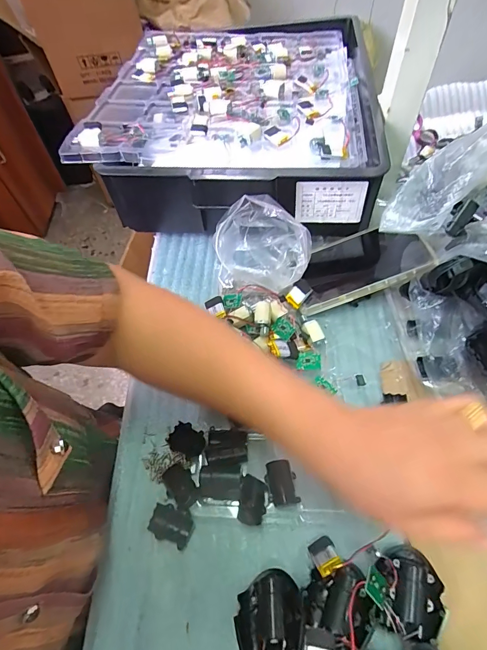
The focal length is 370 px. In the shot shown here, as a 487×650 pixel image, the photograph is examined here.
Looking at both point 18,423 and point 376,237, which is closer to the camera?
point 18,423

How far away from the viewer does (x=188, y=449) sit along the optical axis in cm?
35.5

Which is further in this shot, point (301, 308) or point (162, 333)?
point (301, 308)

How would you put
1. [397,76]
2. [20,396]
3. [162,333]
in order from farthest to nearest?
[397,76] > [162,333] > [20,396]

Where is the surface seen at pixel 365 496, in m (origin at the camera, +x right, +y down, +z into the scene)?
(0.076, 0.107, 0.229)

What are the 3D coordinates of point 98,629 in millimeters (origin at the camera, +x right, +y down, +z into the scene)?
(-116, 242, 293)

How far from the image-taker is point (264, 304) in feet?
1.295

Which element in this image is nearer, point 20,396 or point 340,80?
point 20,396

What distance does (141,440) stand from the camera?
1.219 feet

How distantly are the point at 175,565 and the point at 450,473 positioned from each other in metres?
0.239

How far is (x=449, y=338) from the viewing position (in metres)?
0.390

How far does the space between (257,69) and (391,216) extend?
33.9cm

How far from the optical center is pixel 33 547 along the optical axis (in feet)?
0.694

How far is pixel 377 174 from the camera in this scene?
0.386 m

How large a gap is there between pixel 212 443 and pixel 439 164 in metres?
0.358

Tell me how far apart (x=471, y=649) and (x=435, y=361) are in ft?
0.741

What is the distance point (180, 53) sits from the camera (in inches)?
23.81

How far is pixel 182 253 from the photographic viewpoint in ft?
1.649

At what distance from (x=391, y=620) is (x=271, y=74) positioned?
2.111 feet

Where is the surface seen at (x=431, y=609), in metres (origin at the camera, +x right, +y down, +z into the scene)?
(0.141, 0.213, 0.274)

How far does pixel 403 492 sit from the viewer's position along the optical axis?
221 mm

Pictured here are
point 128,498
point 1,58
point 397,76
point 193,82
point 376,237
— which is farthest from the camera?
point 1,58

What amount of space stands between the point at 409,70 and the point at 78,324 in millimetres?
434
